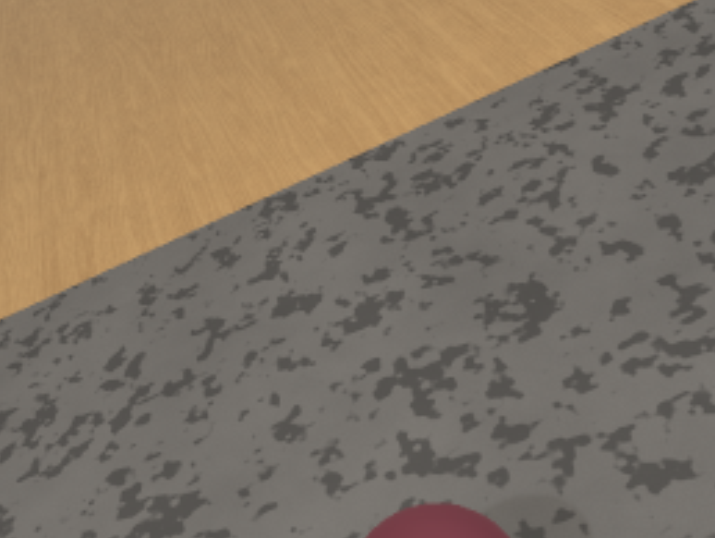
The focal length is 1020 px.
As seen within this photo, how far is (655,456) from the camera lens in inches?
10.26

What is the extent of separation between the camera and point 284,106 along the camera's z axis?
2028 mm

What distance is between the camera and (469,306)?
338mm

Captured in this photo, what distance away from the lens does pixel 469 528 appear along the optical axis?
0.216 meters

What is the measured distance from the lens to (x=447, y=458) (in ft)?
0.942

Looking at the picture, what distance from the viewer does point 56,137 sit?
2295 millimetres

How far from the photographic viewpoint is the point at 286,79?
212.7 centimetres

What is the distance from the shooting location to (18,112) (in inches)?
98.16

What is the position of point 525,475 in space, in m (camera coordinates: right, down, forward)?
(0.046, 0.057, 0.272)

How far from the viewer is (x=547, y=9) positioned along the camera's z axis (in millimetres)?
1969
